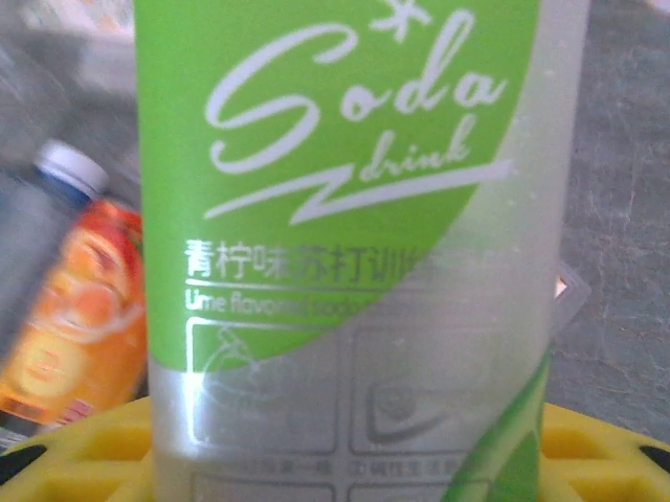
Distance between point 19,356 and point 281,248 please
Give it in mm. Leave out the unit. 184
How far away does point 50,244 sit from the point where this was shot in mm? Leave out the unit. 241
Quick one: depth of point 19,356 in mm? Leave out the unit. 173
I want the one farther from the camera, point 621,436 or point 625,110. point 625,110
Checking: how far is point 63,141 from my camera right now in mm? Leave out the unit. 268
Estimate the camera's range to point 47,307. Give it in mm. Leave out the unit. 180
What's the depth to point 281,248 in mm? Leave out the unit. 52
